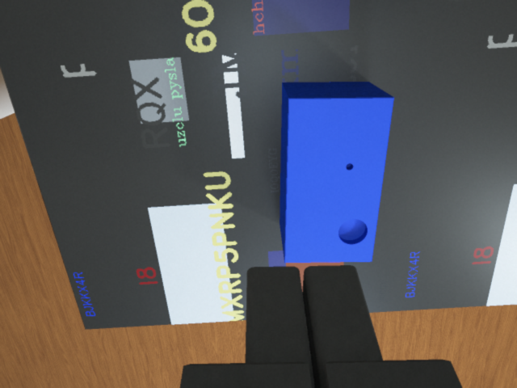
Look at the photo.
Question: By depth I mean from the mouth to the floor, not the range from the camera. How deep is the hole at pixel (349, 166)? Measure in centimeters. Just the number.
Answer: 0.6

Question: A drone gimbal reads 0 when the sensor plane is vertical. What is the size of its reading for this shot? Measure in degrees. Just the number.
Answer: 65

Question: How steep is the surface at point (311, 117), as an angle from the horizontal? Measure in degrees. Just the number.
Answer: 0

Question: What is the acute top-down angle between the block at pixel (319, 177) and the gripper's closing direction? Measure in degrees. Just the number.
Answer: 89

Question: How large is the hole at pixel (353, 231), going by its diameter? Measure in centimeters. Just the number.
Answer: 2.1

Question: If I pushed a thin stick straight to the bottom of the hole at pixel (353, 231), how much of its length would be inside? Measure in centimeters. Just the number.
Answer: 0.6

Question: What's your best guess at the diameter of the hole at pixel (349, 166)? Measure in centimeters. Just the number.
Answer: 0.5

